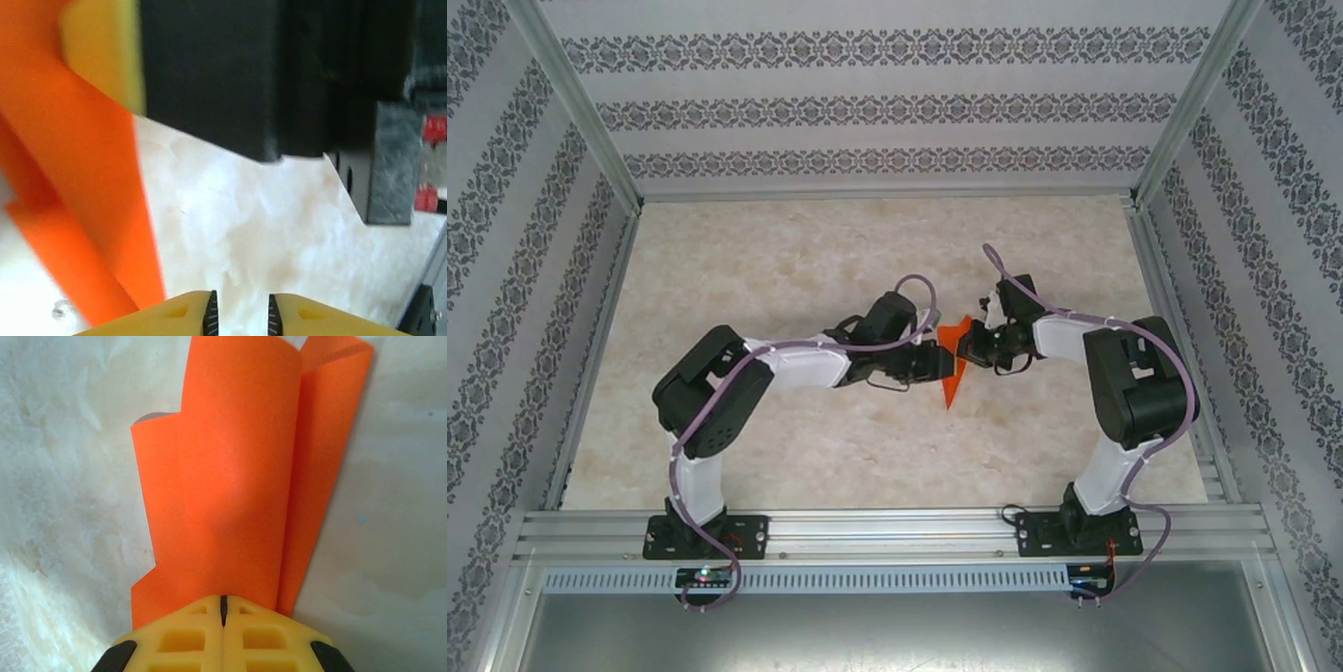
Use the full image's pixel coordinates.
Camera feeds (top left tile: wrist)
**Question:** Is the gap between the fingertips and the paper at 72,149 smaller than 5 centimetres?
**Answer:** No

